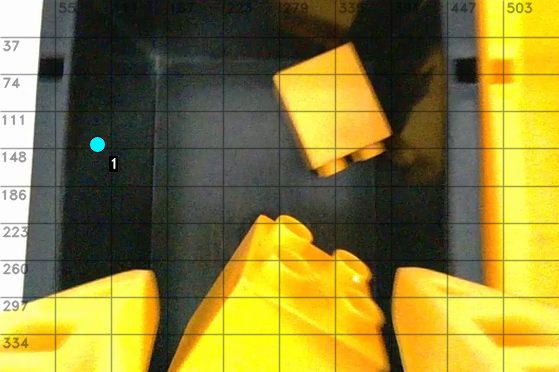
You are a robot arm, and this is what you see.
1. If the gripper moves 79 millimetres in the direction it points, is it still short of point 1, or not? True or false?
false
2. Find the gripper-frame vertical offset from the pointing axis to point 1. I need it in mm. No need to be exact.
up by 13 millimetres
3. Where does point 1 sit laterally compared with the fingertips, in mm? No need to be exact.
left by 55 millimetres
